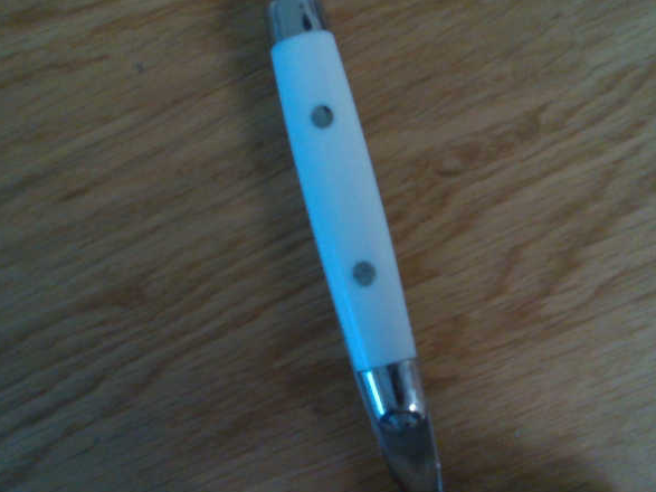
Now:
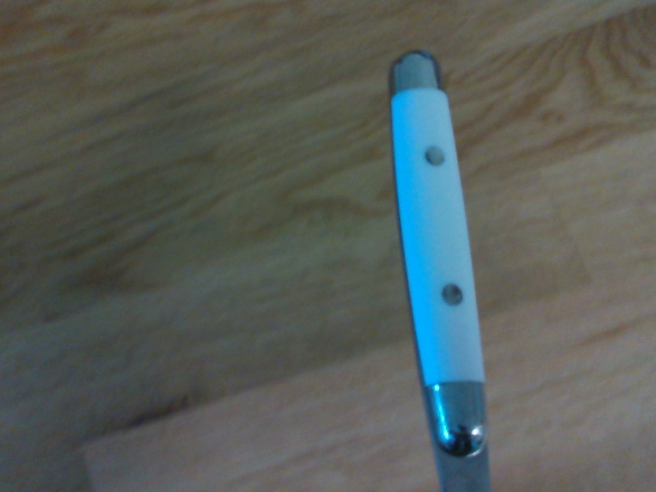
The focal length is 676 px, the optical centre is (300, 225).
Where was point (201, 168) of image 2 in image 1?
[117, 324]
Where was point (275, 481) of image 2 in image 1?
out of view
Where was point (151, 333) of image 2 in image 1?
out of view
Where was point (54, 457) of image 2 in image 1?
out of view
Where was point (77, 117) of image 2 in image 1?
out of view
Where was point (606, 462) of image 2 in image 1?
out of view
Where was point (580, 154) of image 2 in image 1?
out of view
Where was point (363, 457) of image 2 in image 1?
out of view
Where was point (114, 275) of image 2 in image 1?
out of view
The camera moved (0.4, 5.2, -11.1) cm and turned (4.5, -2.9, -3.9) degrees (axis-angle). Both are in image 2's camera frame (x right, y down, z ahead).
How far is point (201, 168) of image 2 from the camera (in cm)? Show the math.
In image 1: (117, 324)
Lens distortion: small
Without the rotation = (117, 324) rotated by (-4.5, 2.9, 3.9) degrees = (143, 366)
Disparity in y = 366 − 168 = 198 px
Pixels from centre = 366 − 225 = 141 px
Depth = (focal length × move down − pixels from centre × move ahead) ÷ disparity = (676 × 5.2 − 141 × (-11.1)) ÷ 198 = (3515.2 − (-1565.1)) ÷ 198 = 5080.3 ÷ 198 = 25.7 cm
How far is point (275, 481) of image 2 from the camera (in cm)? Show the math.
In image 1: out of view, so can't triangulate
Estimated depth ≈ 23.2 cm
